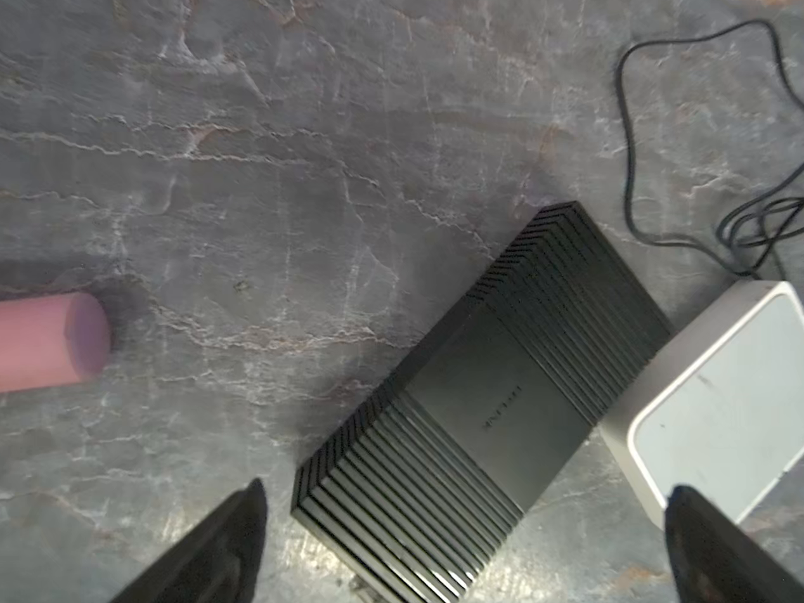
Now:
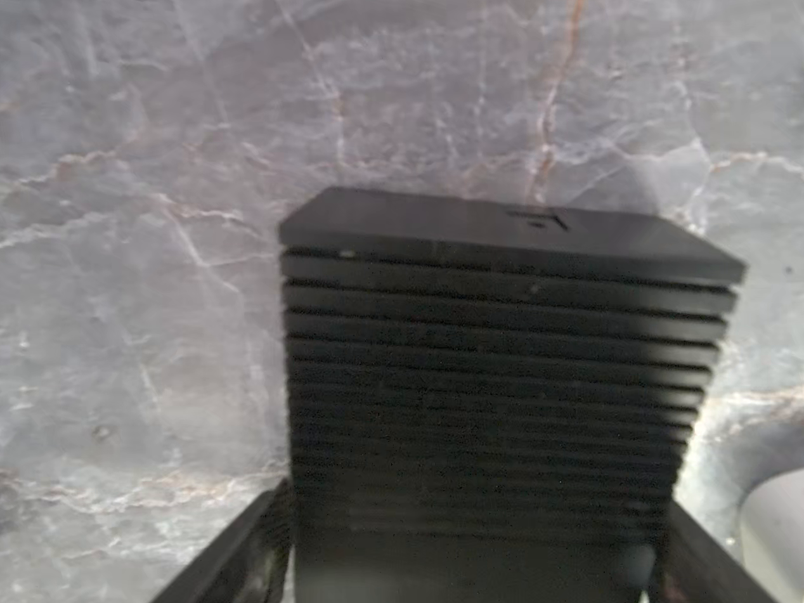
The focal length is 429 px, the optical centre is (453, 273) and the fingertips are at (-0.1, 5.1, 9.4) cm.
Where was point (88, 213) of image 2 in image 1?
[299, 158]
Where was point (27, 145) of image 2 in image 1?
[284, 118]
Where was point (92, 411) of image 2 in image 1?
[242, 270]
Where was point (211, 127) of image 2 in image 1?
[379, 140]
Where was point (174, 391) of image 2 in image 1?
[301, 269]
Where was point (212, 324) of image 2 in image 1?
[341, 235]
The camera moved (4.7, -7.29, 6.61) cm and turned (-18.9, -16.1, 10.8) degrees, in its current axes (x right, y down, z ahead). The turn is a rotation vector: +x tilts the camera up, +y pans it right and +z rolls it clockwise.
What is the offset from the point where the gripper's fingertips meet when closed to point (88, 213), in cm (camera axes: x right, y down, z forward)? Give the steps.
Same point in image 1: (299, 158)
Lens distortion: small
Without the rotation = (299, 158) rotated by (18.9, 16.1, -10.8) degrees = (380, 24)
Disparity in x = 380 - 88 = 292 px
Pixels from centre = 380 - 453 = -73 px
Depth = (focal length * move right - pixels from centre * move ahead) / disparity = (429 * 4.7 - (-73) * 6.61) / 292 = (2016.3 - (-482.53)) / 292 = 2498.83 / 292 = 8.6 cm
Right of the camera = (x - centre x) * depth / focal length = (88 - 453) * 8.6 / 429 = -7.3 cm
Down from the camera = (y - centre y) * depth / focal length = (213 - 273) * 8.6 / 429 = -1.2 cm
From the fingertips = (right, down, depth) - fingertips = (-7.3, -1.2, 8.6) - (-0.1, 5.1, 9.4) = (-7.2, -6.3, -0.8) cm
Is that point where the fingertips would close? no
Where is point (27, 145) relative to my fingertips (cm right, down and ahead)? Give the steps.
Same point in image 1: (284, 118)
Lens distortion: small
Without the rotation = (284, 118) rotated by (18.9, 16.1, -10.8) degrees = (353, -18)
Disparity in x = 353 - 27 = 326 px
Pixels from centre = 353 - 453 = -100 px
Depth = (focal length * move right - pixels from centre * move ahead) / disparity = (429 * 4.7 - (-100) * 6.61) / 326 = (2016.3 - (-661)) / 326 = 2677.3 / 326 = 8.2 cm
Right of the camera ≈ -8.2 cm
Down from the camera ≈ -2.3 cm
From the fingertips = (right, down, depth) - fingertips = (-8.2, -2.3, 8.2) - (-0.1, 5.1, 9.4) = (-8.1, -7.4, -1.2) cm
Is that point where the fingertips would close? no
